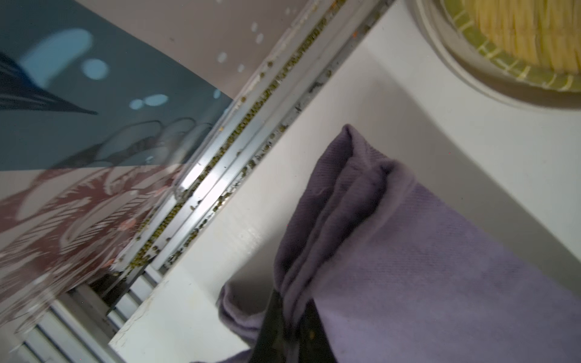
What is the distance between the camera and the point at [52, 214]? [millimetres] I'd say 137 millimetres.
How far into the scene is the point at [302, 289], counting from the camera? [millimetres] 82 millimetres from the camera.
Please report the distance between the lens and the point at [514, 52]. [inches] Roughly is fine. That's 5 inches.
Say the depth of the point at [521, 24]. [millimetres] I'd say 126 millimetres.
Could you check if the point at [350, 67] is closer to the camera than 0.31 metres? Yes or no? yes
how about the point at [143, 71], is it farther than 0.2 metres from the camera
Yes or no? no
